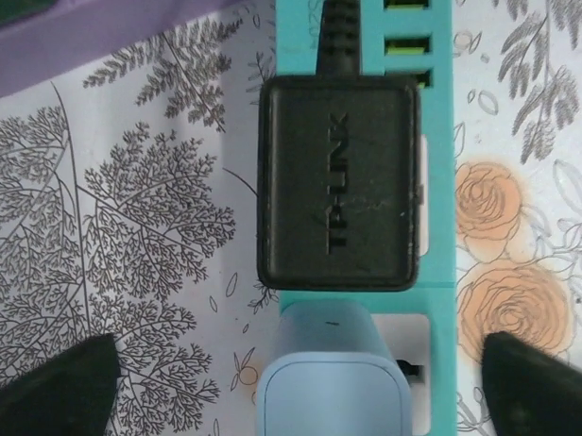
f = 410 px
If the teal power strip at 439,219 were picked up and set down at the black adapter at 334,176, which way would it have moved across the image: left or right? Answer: left
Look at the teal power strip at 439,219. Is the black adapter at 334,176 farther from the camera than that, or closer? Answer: closer
